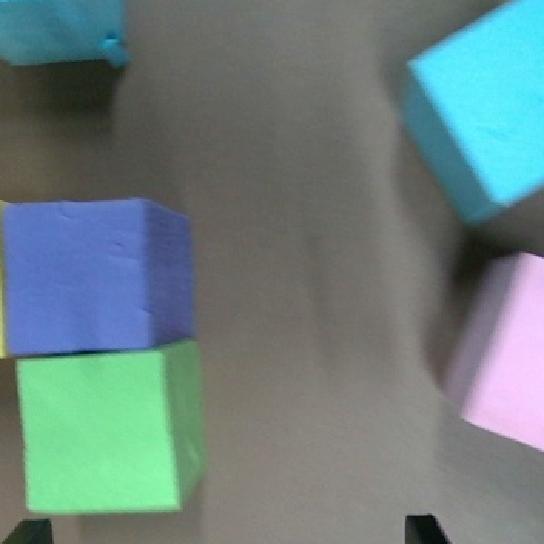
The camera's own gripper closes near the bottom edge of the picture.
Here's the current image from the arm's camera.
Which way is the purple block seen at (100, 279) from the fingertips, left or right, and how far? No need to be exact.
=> Looks like 5 cm left.
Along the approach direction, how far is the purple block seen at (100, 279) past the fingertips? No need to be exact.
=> It's 7 cm.
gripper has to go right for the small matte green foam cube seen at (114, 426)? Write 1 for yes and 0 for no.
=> 0
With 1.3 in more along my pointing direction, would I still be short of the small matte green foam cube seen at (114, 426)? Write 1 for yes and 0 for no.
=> 1
